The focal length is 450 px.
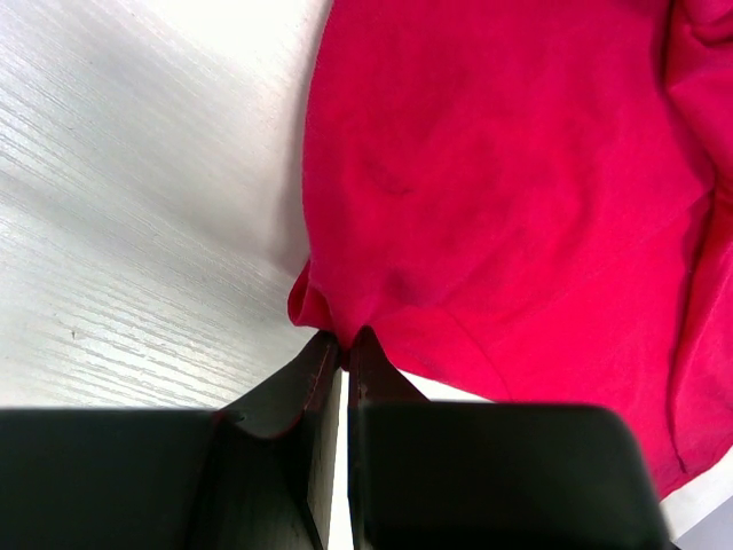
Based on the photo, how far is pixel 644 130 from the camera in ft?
0.590

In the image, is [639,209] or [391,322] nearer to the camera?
[391,322]

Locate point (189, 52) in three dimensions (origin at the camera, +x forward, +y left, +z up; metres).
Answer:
(0.099, 0.039, 0.051)

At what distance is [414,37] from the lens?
0.123 metres

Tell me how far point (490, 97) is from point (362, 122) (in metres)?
0.047

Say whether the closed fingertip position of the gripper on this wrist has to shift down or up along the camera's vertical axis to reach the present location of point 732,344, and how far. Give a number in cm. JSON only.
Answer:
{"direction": "down", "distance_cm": 2.6}

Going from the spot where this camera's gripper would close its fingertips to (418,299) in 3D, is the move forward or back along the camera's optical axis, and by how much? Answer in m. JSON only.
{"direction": "forward", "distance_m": 0.021}

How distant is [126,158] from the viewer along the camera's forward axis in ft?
0.347

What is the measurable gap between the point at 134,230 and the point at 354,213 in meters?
0.062

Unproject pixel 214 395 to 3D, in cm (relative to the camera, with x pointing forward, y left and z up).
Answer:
(15.6, 5.2, -4.0)

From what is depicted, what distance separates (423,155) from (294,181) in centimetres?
4.4

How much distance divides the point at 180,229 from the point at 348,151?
52 millimetres

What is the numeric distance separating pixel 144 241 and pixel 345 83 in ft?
0.223

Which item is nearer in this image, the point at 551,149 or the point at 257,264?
the point at 257,264

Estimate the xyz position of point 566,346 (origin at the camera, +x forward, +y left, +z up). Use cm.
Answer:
(23.3, -10.7, -3.4)

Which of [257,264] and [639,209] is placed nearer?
[257,264]

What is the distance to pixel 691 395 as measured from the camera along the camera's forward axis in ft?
1.073

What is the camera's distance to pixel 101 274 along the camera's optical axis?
118 mm

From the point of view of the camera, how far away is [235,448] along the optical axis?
4.8cm

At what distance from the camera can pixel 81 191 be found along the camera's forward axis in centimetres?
10.6

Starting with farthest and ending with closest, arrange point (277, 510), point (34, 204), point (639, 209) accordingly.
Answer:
point (639, 209) → point (34, 204) → point (277, 510)

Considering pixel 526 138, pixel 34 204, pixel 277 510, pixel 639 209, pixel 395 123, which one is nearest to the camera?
pixel 277 510

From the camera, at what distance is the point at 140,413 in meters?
0.035

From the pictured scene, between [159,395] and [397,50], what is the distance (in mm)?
130

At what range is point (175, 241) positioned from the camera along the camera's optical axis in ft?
0.398

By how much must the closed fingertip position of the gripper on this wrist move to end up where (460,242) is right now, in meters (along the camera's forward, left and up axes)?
(0.016, -0.042, 0.031)

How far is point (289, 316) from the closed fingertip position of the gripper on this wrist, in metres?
0.020
